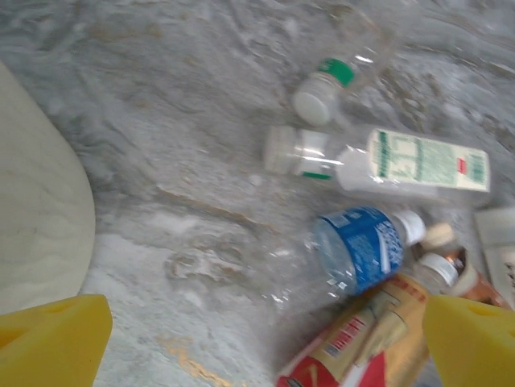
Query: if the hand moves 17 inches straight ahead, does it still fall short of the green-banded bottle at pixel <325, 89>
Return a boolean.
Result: False
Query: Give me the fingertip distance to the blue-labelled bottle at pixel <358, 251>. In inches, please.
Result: 6.5 inches.
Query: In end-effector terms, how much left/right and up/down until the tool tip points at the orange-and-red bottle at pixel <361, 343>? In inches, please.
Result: Right: 2.8 inches, then down: 5.1 inches.
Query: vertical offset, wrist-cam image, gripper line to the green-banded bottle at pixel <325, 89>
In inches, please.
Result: Up: 1.4 inches.
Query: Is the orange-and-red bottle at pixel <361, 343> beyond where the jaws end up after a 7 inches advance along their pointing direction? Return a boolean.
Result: False
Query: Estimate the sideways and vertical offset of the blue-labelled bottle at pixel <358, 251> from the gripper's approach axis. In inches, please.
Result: Right: 2.8 inches, then down: 2.8 inches.
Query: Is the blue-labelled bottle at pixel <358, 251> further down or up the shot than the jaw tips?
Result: Up.
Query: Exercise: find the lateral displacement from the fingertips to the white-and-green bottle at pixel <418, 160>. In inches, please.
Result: Right: 5.1 inches.
